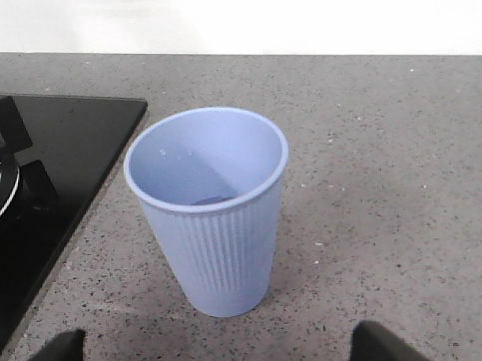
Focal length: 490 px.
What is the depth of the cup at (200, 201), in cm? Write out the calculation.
Physical span ≈ 11.1 cm
Edges: (186, 296), (214, 107)
Apparent span = √((214 − 186)² + (296 − 107)²) = 191 px
Depth = focal length × physical span / apparent span = 490 × 11.1 / 191 = 28.5 cm
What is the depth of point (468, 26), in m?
0.47
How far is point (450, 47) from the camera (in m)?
0.49
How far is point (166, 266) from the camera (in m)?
0.34
